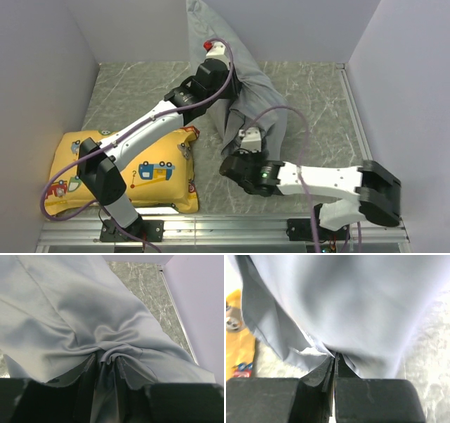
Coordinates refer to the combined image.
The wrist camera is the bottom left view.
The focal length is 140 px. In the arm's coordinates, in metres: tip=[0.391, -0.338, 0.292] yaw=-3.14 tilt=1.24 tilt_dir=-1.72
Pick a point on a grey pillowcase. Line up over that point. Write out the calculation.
Grey pillowcase: at (70, 307)
Going straight down, the gripper lands at: (106, 356)
Offset right in the image ≈ -0.042 m
Offset up in the image ≈ 0.061 m
Image right, in the arm's axes = (cos(yaw), sin(yaw)) = (cos(-3.14), sin(-3.14)) = (-1.000, -0.002)
Image up, in the arm's axes = (-sin(yaw), cos(yaw)) = (0.002, -1.000)
Move = offset right × image right + offset up × image up = -0.042 × (-1.000, -0.002) + 0.061 × (0.002, -1.000) = (0.042, -0.061) m
Target = tip + move = (0.391, -0.338) + (0.042, -0.061) = (0.433, -0.399) m
Length of the move = √(0.042² + (-0.061)²) = 0.074 m
Lined up before moving (within 0.02 m)? 0.074 ≥ 0.02, so no
